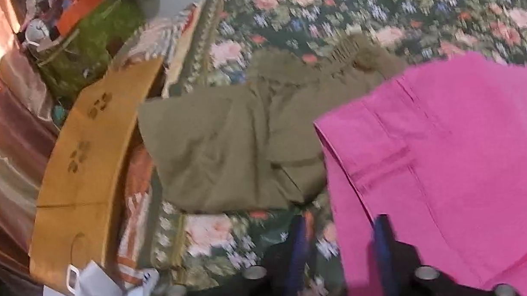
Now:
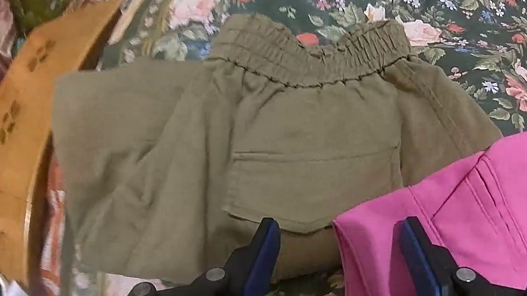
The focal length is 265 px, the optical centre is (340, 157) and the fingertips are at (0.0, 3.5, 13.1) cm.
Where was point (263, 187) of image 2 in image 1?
[291, 144]
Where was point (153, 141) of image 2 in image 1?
[217, 129]
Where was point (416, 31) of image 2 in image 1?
[385, 34]
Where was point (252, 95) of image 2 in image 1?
[276, 94]
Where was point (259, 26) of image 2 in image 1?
[274, 56]
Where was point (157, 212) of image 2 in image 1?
[224, 166]
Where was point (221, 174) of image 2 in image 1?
[264, 141]
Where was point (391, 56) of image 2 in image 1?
[356, 52]
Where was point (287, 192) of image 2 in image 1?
[305, 141]
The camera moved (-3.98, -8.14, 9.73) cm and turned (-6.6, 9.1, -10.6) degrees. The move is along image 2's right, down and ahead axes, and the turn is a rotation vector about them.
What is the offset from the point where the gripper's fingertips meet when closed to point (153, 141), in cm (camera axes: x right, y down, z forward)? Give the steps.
Same point in image 1: (217, 129)
Lens distortion: large, but it has little effect on this depth
With the camera's turn undone = (217, 129) rotated by (6.6, -9.1, 10.6) degrees = (169, 64)
Disparity in y = 64 - 141 = -77 px
Pixels from centre = 64 - 157 = -93 px
Depth = (focal length * move down - pixels from centre * move ahead) / disparity = (265 * (-8.14) - (-93) * 9.73) / (-77) = (-2157.1 - (-904.89)) / (-77) = -1252.21 / (-77) = 16.3 cm
Right of the camera ≈ -14.1 cm
Down from the camera ≈ -1.2 cm
Offset = (right, down, depth) - fingertips = (-14.1, -1.2, 16.3) - (0.0, 3.5, 13.1) = (-14.1, -4.7, 3.2) cm
If I closed now, would that point be between the fingertips? no
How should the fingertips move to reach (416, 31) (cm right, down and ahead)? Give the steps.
Same point in image 1: (385, 34)
Lens distortion: large, but it has little effect on this depth
With the camera's turn undone = (385, 34) rotated by (6.6, -9.1, 10.6) degrees = (370, 5)
Disparity in x = 370 - 416 = -46 px
Pixels from centre = 370 - 340 = 30 px
Depth = (focal length * move right - pixels from centre * move ahead) / disparity = (265 * (-3.98) - 30 * 9.73) / (-46) = (-1054.7 - 291.9) / (-46) = -1346.6 / (-46) = 29.3 cm
Right of the camera ≈ 9.5 cm
Down from the camera ≈ -15.6 cm
Offset = (right, down, depth) - fingertips = (9.5, -15.6, 29.3) - (0.0, 3.5, 13.1) = (9.5, -19.1, 16.2) cm
If I closed now, would that point be between the fingertips? no
